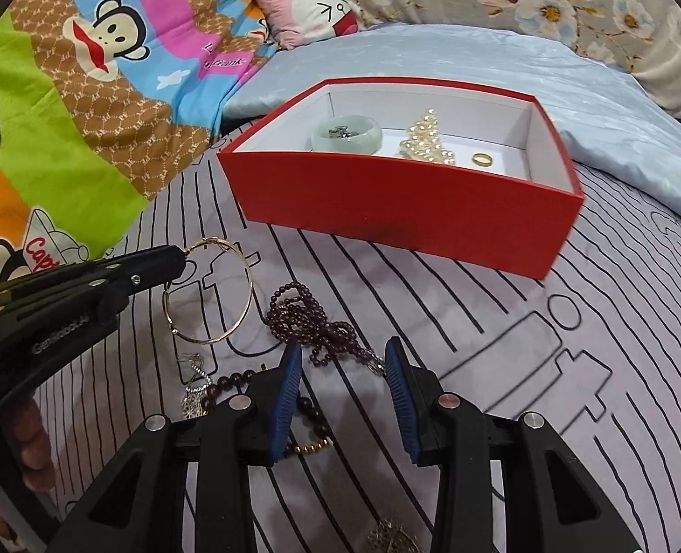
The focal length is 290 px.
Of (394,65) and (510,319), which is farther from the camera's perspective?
(394,65)

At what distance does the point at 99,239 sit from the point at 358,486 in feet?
1.243

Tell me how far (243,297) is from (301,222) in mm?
67

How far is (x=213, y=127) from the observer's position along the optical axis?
37.7cm

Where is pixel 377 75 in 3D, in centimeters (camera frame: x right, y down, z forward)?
(5.1, -28.2, 33.2)

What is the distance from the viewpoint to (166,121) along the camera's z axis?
13.84 inches

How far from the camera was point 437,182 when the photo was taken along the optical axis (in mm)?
132

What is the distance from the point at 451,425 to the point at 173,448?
77 millimetres

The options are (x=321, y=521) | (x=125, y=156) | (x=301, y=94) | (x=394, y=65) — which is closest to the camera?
(x=321, y=521)

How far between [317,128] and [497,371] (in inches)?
10.58

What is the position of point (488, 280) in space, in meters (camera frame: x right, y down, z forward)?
(0.088, 0.002, 0.156)

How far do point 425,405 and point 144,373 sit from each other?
178 millimetres

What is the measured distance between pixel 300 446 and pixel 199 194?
0.844ft

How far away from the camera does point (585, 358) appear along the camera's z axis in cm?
11.3

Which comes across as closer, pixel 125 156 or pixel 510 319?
pixel 510 319

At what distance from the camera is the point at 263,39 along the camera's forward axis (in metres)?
0.521

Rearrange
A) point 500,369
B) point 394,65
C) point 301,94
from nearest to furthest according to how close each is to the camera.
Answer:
point 500,369, point 301,94, point 394,65

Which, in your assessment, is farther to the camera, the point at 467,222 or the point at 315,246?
the point at 315,246

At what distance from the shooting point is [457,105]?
238 mm

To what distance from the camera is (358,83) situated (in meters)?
0.263

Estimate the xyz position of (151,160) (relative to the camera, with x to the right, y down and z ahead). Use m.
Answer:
(-0.299, -0.183, 0.359)

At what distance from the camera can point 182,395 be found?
14.4 cm

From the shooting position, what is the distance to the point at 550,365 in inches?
4.63
